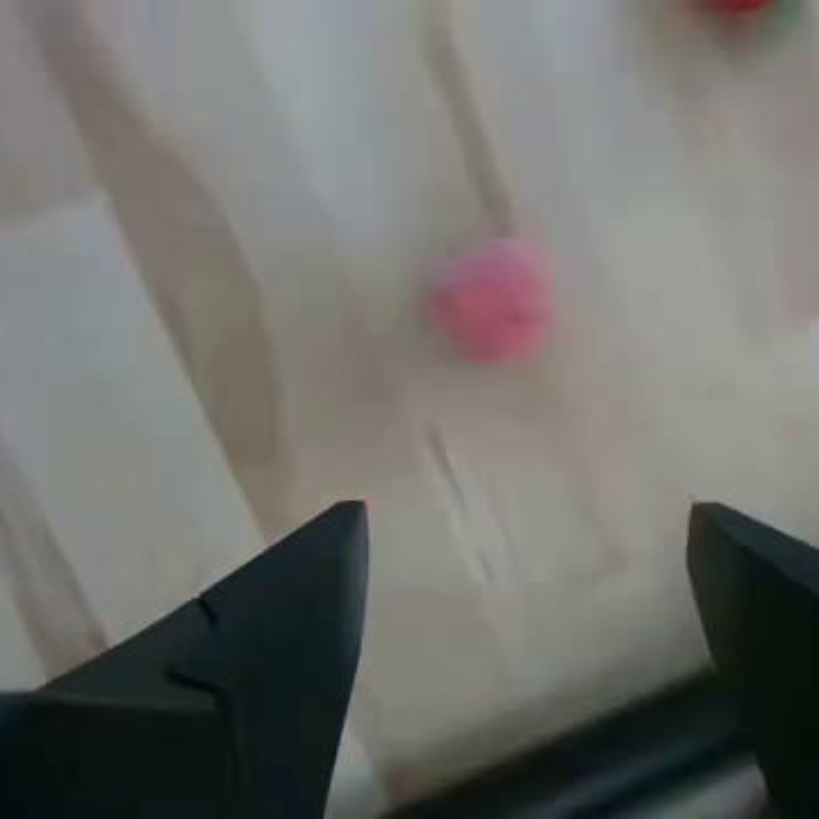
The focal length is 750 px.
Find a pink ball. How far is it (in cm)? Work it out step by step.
Location: (492, 296)
Edges: (441, 334), (552, 275)
Size in pixels = sqrt((552 - 441)^2 + (334 - 275)^2) = 126 px
Real size: about 3.1 cm
Depth = focal length * real size / size in pixels = 750 * 3.1 / 126 = 18.5 cm
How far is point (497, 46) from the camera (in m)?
0.17
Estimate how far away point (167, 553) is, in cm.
17.8
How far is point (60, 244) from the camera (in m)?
0.16
